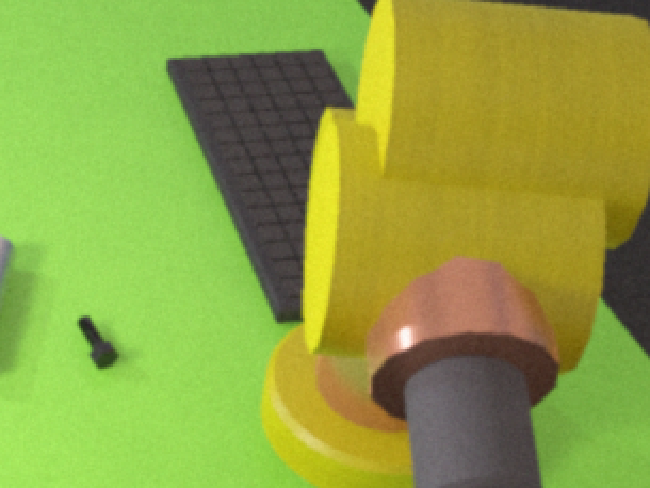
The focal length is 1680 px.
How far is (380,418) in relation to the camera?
0.981 metres

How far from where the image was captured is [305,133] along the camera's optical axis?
1.243 metres

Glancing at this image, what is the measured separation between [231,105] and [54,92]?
13.7 cm

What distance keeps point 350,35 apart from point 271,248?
12.64 inches

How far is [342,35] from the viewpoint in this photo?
4.566ft

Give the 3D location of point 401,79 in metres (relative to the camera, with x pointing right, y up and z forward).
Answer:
(0.032, 0.069, 0.708)

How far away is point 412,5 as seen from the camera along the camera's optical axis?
2.404ft

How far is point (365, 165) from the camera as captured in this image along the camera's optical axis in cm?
72.0

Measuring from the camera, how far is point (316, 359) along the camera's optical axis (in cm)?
102.6

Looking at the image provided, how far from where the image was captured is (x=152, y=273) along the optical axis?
44.04 inches

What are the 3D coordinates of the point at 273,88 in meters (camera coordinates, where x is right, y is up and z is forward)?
(-0.039, 0.119, 1.284)

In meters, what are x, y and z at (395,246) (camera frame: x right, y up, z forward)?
(0.029, -0.001, 0.712)

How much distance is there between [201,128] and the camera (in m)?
1.233

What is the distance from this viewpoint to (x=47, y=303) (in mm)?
1080

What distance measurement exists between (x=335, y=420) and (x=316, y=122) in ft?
1.087
